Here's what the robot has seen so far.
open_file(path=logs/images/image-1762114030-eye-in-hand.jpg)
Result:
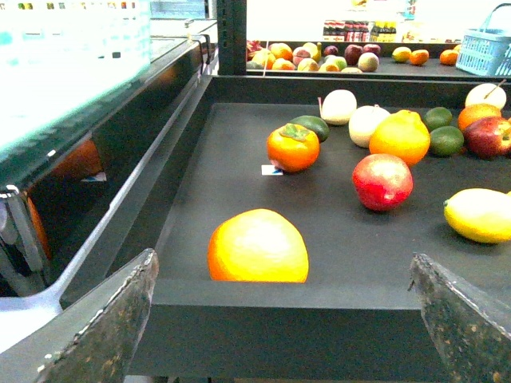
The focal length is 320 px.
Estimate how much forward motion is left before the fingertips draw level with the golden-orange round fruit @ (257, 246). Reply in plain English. The fingertips would draw even with the golden-orange round fruit @ (257, 246) after a forward move of 0.141 m.
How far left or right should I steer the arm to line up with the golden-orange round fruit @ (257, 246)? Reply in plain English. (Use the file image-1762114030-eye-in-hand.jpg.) Taken left-right from the claw, the golden-orange round fruit @ (257, 246) is located 0.006 m to the left.
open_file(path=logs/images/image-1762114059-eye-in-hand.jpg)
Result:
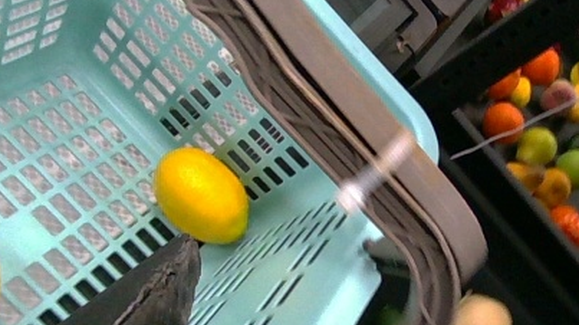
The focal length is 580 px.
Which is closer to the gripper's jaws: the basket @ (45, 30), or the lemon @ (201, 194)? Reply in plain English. Relative to the fingertips, the closer of the basket @ (45, 30) and the lemon @ (201, 194) is the lemon.
